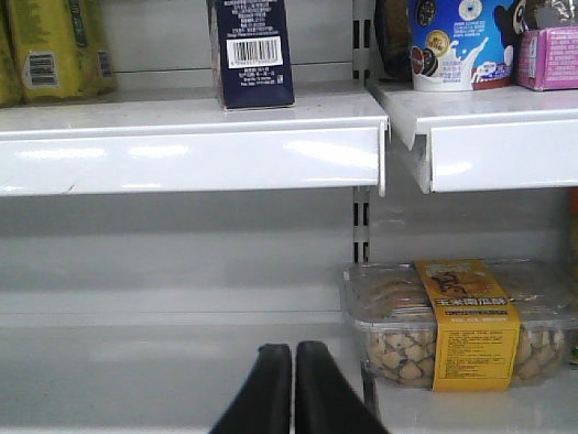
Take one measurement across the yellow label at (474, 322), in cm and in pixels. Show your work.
Physical size ≈ 7.2 cm
Edge pixels: (437, 328), (517, 317)
Size in the image = sqrt((517 - 437)^2 + (328 - 317)^2) = 81 px
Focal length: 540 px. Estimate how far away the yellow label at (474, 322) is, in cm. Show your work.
Depth = focal length * physical size / size in the image = 540 * 7.2 / 81 = 48.0 cm
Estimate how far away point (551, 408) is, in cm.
51.7
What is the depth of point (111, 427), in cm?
52.8
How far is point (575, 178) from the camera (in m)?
0.237
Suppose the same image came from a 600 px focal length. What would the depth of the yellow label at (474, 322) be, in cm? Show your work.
Depth = focal length * physical size / size in the image = 600 * 7.2 / 81 = 53.3 cm
